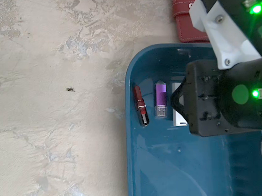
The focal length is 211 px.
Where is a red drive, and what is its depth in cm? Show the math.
Pixel: (140, 106)
Endpoints: (135, 85), (146, 125)
Size in the image = √((146 − 135)² + (125 − 85)²) = 41 px
True size ≈ 5.6 cm
Depth = focal length × true size / size in the image = 211 × 5.6 / 41 = 28.8 cm
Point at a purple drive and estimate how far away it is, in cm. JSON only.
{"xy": [161, 98], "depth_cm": 31.1}
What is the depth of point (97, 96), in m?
0.32
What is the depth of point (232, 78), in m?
0.18
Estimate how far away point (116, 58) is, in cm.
33.1
